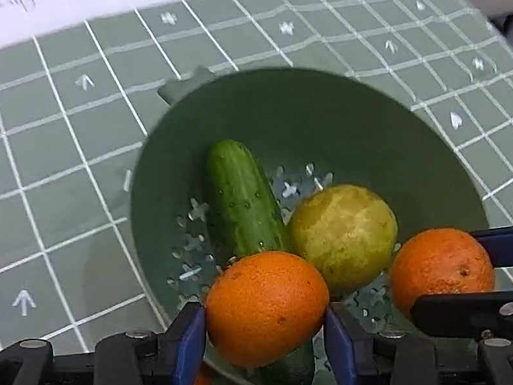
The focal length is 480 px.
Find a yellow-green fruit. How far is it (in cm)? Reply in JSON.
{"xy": [343, 237], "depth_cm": 26.1}
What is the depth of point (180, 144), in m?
0.27
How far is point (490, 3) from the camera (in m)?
0.99
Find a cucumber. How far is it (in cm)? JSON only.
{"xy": [242, 201], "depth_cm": 26.4}
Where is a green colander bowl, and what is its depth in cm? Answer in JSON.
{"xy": [314, 91], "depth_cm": 30.0}
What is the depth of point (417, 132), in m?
0.29
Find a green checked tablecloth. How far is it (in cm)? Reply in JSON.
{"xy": [41, 130], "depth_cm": 31.7}
